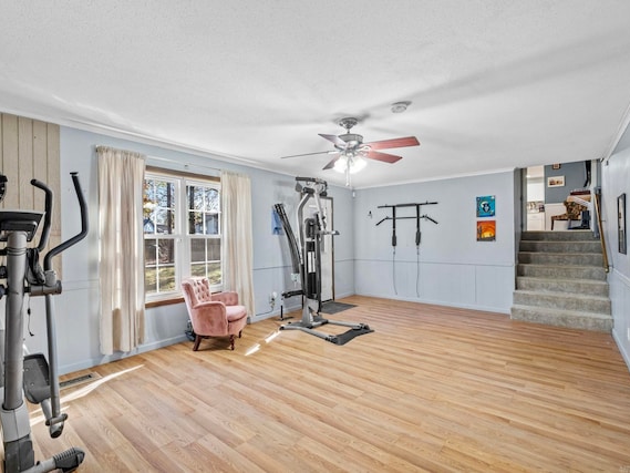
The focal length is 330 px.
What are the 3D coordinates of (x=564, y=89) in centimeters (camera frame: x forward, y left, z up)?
(275, -202, 120)

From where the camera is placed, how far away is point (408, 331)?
4.87 metres

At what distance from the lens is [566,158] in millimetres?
5263

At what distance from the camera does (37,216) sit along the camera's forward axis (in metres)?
1.76

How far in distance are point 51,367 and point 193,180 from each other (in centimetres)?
306

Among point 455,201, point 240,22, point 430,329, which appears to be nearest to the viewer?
point 240,22

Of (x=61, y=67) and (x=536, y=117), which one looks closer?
(x=61, y=67)

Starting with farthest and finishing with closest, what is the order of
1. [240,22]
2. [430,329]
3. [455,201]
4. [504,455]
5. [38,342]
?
1. [455,201]
2. [430,329]
3. [38,342]
4. [504,455]
5. [240,22]

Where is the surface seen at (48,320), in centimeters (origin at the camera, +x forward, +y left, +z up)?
(180, 154, -48)

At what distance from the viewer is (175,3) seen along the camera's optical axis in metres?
1.62

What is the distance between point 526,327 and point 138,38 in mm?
5919

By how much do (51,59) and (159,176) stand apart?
6.86 ft

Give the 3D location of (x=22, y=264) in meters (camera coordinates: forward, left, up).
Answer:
(1.71, 1.60, -0.15)

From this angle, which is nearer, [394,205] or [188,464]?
[188,464]

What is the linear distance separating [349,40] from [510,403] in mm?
3050

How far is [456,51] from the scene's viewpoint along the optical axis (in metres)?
2.13

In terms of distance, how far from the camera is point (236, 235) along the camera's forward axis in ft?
15.8

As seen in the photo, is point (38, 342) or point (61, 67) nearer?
point (61, 67)

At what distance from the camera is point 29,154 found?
3.01 meters

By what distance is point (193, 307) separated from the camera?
3917mm

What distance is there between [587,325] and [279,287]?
15.4ft

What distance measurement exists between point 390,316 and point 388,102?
12.9 ft

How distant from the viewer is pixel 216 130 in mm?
3579
